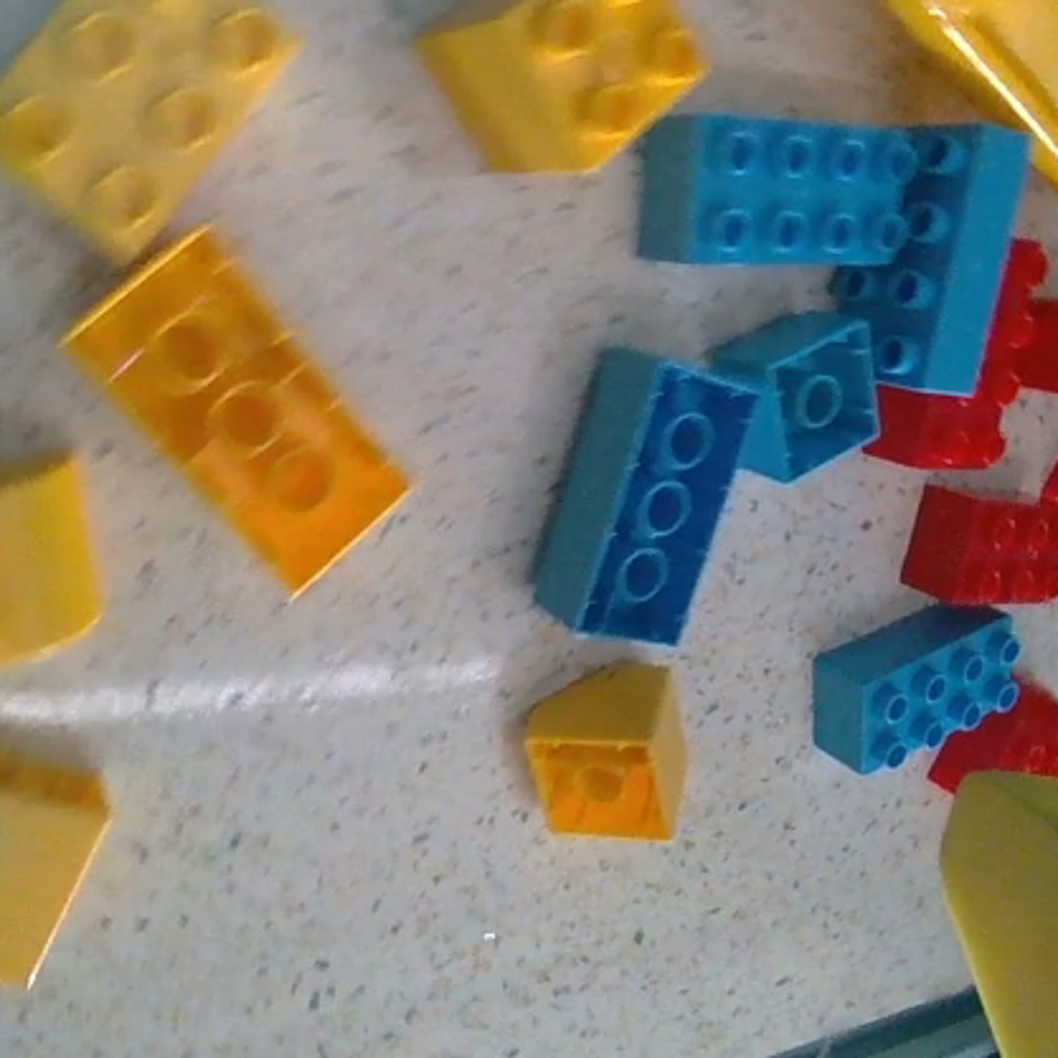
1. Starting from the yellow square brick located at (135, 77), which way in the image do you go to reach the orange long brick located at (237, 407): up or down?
Down.
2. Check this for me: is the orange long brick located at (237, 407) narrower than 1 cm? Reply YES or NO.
NO.
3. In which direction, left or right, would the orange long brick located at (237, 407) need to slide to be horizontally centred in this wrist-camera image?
Right.
